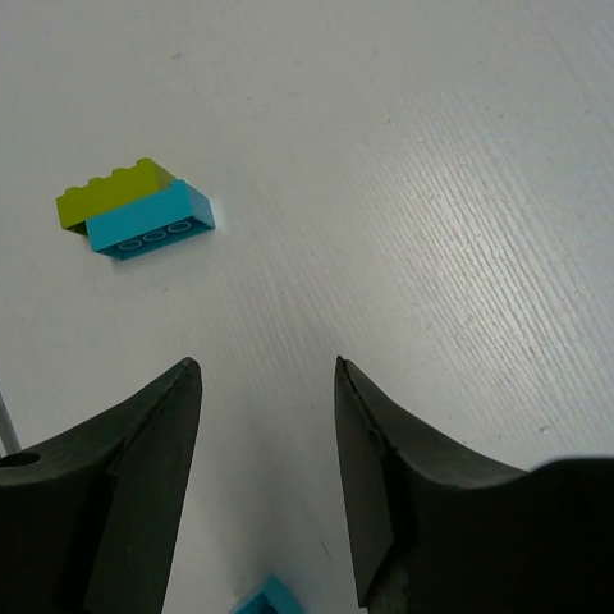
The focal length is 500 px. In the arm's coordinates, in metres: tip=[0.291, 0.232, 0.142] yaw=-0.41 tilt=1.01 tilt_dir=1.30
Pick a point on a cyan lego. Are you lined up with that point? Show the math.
Cyan lego: at (175, 214)
Spot straight below the gripper: (328, 368)
Offset right in the image ≈ -0.077 m
Offset up in the image ≈ 0.081 m
Image right, in the arm's axes = (cos(yaw), sin(yaw)) = (cos(-0.41), sin(-0.41)) = (0.917, -0.399)
Image up, in the arm's axes = (-sin(yaw), cos(yaw)) = (0.399, 0.917)
Move = offset right × image right + offset up × image up = -0.077 × (0.917, -0.399) + 0.081 × (0.399, 0.917) = (-0.038, 0.105) m
Goal = tip + move = (0.291, 0.232) + (-0.038, 0.105) = (0.253, 0.337) m
Length of the move = √((-0.038)² + 0.105²) = 0.112 m
Lined up (within 0.02 m)? 0.112 ≥ 0.02, so no
